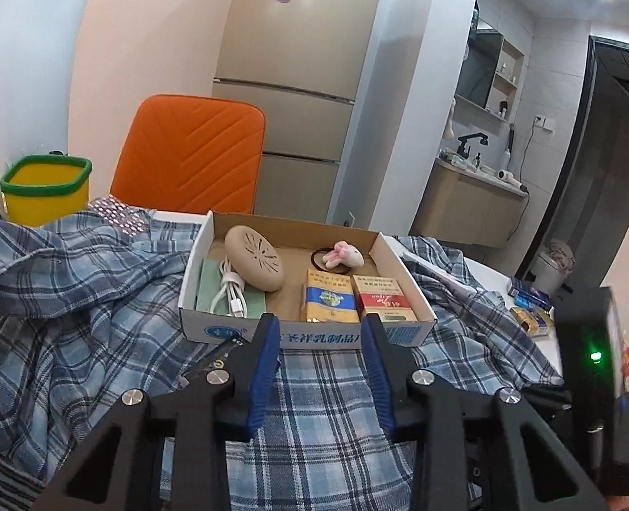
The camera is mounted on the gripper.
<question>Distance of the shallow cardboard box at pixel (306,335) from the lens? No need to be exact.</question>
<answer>Around 25 centimeters.</answer>
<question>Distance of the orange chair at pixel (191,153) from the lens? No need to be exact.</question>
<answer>Around 57 centimeters.</answer>
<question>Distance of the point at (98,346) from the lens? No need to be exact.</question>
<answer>Around 18 centimeters.</answer>
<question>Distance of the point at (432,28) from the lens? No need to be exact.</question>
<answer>Around 91 centimeters.</answer>
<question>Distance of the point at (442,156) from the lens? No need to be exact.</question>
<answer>Around 134 centimeters.</answer>
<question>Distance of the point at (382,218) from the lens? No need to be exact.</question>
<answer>Around 137 centimeters.</answer>
